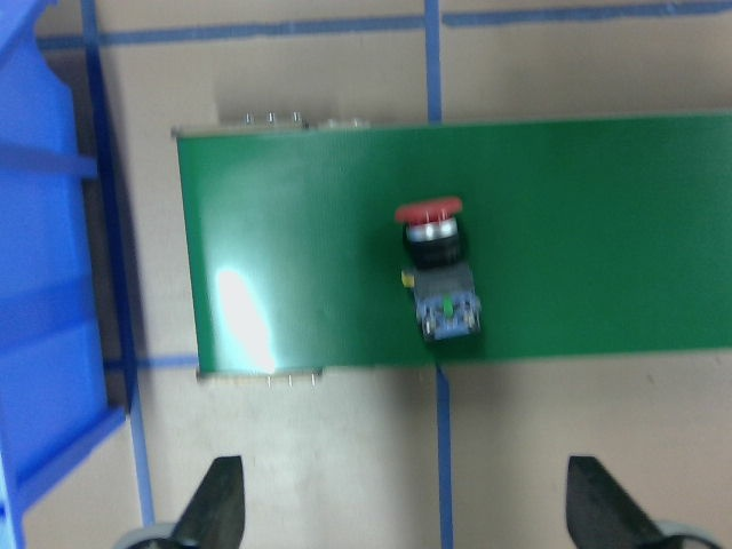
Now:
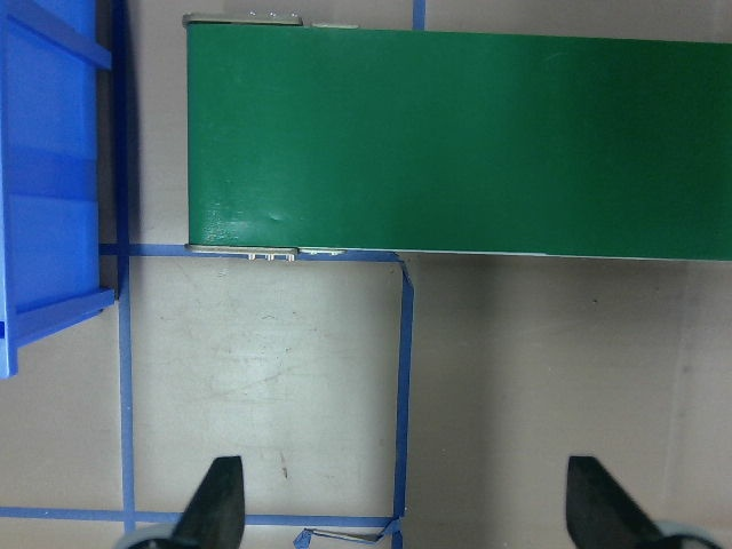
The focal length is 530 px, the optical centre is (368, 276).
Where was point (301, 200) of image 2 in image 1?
[319, 318]
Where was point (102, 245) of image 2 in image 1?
[106, 363]
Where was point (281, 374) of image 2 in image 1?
[311, 480]
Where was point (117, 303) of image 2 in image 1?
[128, 419]
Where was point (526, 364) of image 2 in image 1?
[577, 450]
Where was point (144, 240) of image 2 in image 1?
[151, 352]
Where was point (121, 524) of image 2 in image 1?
out of view
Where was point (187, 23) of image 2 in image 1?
[176, 138]
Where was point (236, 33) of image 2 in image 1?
[231, 142]
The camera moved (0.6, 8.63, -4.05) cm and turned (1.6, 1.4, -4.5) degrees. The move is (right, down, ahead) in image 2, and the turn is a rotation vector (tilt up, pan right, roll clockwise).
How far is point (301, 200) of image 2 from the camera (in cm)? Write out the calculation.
Same point in image 1: (319, 318)
Lens distortion: small
Corrected for the turn = (319, 318) rotated by (-1.6, -1.4, 4.5) degrees = (302, 329)
Disparity in y = 329 − 200 = 129 px
Pixels from centre = 329 − 276 = 53 px
Depth = (focal length × move down − pixels from centre × move ahead) ÷ disparity = (530 × 8.63 − 53 × (-4.05)) ÷ 129 = (4573.9 − (-214.65)) ÷ 129 = 4788.55 ÷ 129 = 37.1 cm
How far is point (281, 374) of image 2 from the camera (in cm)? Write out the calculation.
Same point in image 1: (311, 480)
Lens distortion: small
Corrected for the turn = (311, 480) rotated by (-1.6, -1.4, 4.5) degrees = (280, 492)
Disparity in y = 492 − 374 = 118 px
Pixels from centre = 492 − 276 = 216 px
Depth = (focal length × move down − pixels from centre × move ahead) ÷ disparity = (530 × 8.63 − 216 × (-4.05)) ÷ 118 = (4573.9 − (-874.8)) ÷ 118 = 5448.7 ÷ 118 = 46.2 cm
